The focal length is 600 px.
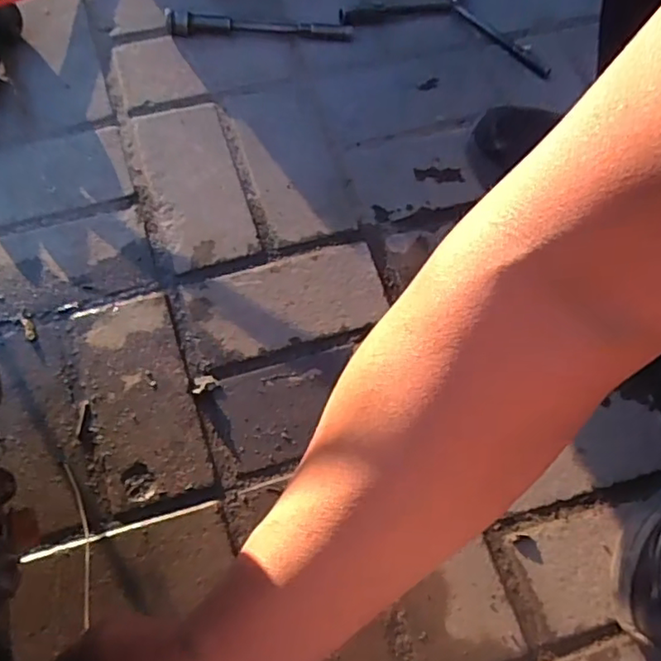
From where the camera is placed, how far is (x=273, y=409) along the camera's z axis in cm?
52.2

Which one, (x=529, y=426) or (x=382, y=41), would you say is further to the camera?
(x=382, y=41)

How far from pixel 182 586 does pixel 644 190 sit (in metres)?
0.41

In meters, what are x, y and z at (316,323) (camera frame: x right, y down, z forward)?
(-0.015, -0.005, 0.558)

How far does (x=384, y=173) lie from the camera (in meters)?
0.63

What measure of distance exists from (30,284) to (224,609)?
403 millimetres

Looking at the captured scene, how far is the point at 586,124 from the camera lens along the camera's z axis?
20.9 centimetres

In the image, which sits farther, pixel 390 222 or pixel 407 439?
pixel 390 222

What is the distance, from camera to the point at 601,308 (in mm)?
217

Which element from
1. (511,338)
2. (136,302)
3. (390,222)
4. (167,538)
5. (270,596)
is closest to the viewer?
(511,338)

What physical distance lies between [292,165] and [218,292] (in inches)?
6.23

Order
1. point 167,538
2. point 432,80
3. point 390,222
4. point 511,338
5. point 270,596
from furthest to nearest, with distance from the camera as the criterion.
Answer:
point 432,80, point 390,222, point 167,538, point 270,596, point 511,338

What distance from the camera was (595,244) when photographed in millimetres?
209

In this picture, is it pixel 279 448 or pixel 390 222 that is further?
pixel 390 222

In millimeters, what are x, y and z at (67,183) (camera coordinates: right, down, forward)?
(-261, -144, 587)

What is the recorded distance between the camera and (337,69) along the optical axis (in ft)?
2.21

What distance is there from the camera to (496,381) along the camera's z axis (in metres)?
0.22

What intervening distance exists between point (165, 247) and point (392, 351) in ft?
1.28

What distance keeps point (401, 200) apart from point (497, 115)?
121 millimetres

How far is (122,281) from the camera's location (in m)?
0.55

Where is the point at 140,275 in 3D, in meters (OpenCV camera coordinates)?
(-0.180, -0.050, 0.559)

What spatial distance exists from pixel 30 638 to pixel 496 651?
1.180 ft

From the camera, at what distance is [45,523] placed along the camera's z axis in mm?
459
